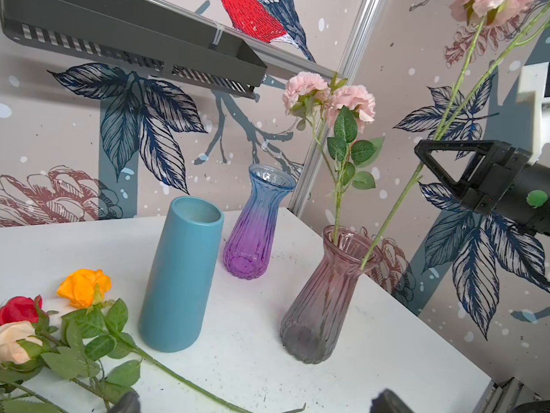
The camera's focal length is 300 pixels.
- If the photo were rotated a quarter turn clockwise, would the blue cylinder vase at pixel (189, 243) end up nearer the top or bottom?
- top
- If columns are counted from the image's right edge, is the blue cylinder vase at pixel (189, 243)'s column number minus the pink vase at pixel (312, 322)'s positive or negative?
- positive
